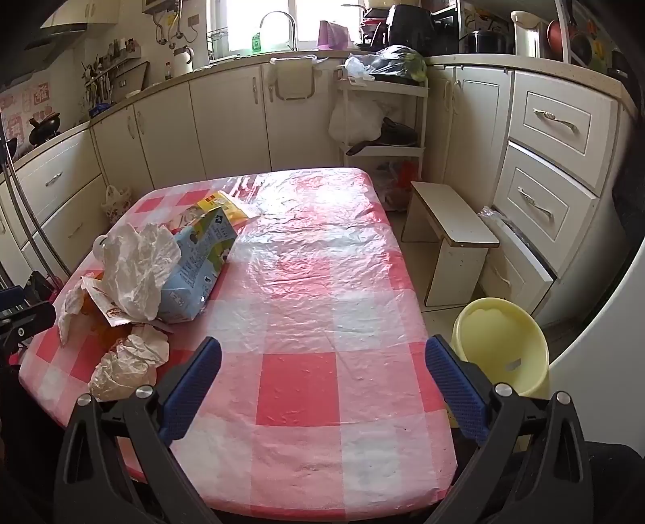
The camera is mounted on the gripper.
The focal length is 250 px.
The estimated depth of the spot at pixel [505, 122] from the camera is 45 centimeters.
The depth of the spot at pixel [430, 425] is 12 centimeters.
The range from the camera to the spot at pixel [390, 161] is 108 centimeters.
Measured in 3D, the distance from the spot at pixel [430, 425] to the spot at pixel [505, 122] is 74 centimeters.
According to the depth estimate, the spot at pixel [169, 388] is 7 centimeters from the camera.
